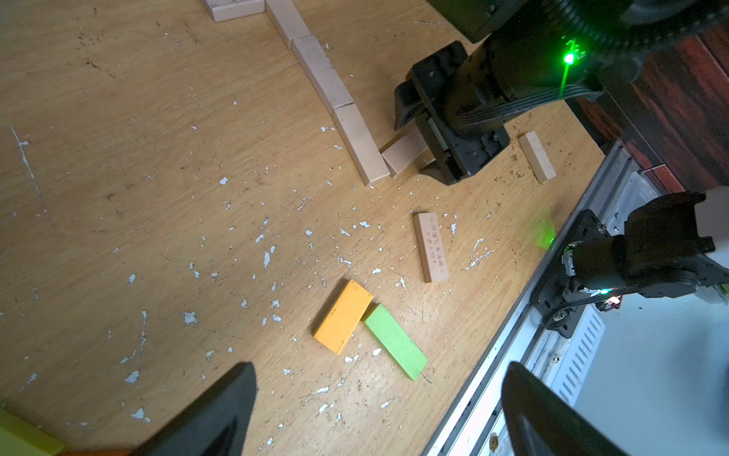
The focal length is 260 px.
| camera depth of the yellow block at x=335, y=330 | 23.5 cm |
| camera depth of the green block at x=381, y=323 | 25.3 cm |
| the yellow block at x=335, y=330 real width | 2.8 cm |
